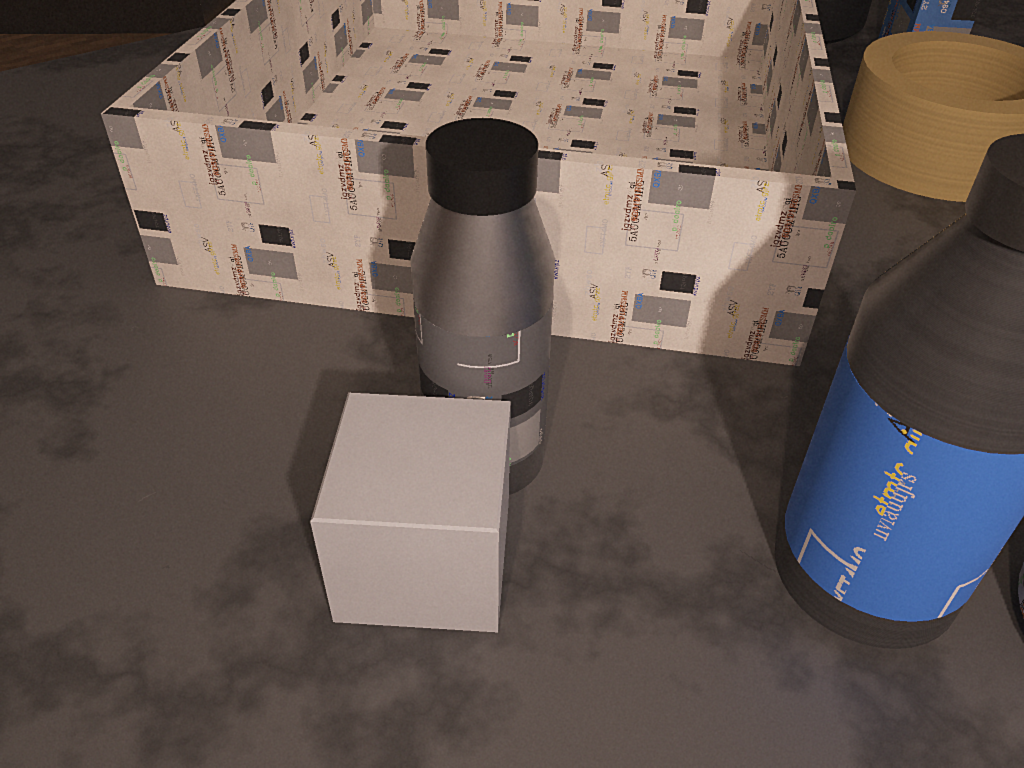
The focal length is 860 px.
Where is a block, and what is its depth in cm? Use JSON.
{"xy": [415, 512], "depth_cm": 22.8}
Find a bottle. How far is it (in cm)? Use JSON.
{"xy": [486, 280], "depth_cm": 23.6}
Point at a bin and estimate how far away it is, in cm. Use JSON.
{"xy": [538, 74], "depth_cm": 54.7}
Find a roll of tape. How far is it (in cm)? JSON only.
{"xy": [930, 123], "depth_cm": 42.7}
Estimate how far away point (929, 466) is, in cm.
20.7
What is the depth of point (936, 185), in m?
0.443
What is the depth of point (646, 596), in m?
0.268
